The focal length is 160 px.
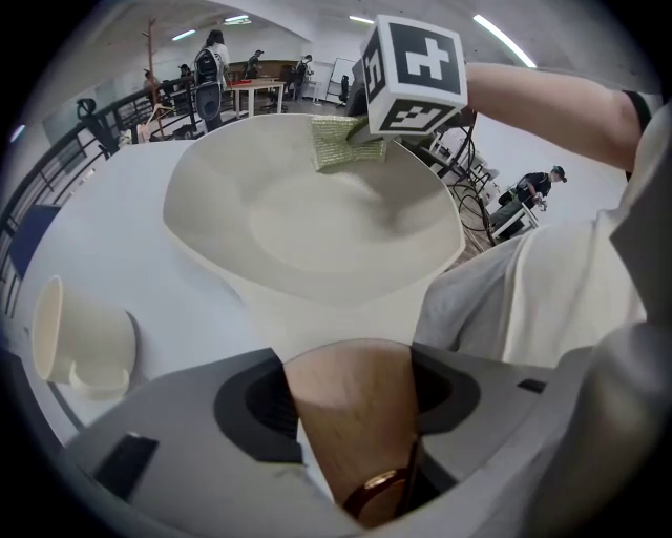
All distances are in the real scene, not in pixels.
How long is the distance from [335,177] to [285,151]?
93 millimetres

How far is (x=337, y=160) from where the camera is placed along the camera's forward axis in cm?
22.8

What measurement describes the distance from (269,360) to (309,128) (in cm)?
28.7

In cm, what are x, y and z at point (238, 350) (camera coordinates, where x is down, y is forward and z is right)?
(8.1, 12.1, -10.1)

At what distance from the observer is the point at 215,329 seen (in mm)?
119

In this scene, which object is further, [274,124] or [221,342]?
[274,124]

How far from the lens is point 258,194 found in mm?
197

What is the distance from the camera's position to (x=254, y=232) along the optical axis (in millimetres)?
179

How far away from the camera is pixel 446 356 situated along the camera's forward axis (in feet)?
0.222

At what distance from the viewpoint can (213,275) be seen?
0.137m

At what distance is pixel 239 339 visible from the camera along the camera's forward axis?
124 mm

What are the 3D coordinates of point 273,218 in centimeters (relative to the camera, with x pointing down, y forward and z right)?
(-6.1, 19.3, -9.6)

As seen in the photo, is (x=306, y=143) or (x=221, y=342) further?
(x=306, y=143)

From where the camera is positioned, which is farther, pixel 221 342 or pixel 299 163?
pixel 299 163

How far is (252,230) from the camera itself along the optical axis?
17.9cm

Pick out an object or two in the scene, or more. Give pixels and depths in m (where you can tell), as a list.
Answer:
- pan (316, 226)
- scrubber (347, 142): 0.220 m
- cream cup (74, 337)

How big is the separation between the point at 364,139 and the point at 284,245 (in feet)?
0.630

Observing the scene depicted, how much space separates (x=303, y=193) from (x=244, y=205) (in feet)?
0.289
